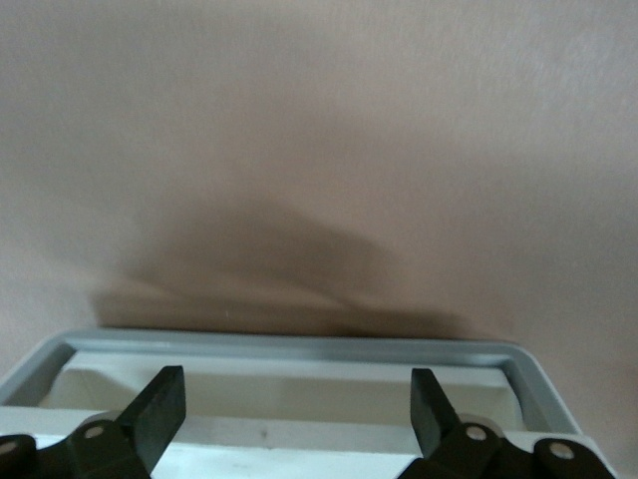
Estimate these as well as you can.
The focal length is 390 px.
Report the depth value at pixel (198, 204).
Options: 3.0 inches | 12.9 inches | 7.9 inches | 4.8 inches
7.9 inches

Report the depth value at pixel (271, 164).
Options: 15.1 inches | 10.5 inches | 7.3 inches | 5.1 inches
7.3 inches

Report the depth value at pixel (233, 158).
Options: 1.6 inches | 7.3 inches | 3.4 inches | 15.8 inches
7.3 inches

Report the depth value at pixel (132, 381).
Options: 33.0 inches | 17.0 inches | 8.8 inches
8.8 inches

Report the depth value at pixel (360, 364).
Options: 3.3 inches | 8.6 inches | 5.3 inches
8.6 inches

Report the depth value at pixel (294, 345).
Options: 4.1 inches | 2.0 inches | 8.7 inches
8.7 inches

